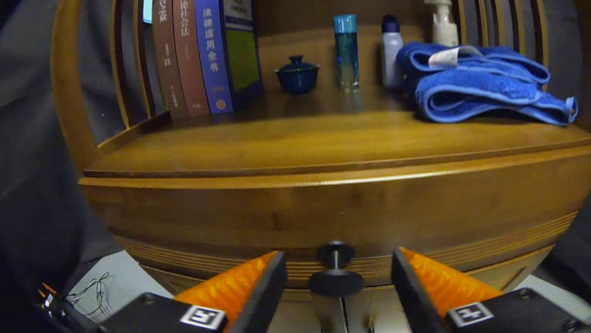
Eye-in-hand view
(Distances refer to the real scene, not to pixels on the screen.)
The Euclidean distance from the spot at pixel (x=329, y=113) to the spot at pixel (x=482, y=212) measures eighteen centimetres.
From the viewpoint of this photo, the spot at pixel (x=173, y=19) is twenty-eight centimetres away.
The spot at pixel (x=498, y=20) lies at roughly twenty centimetres from the camera.
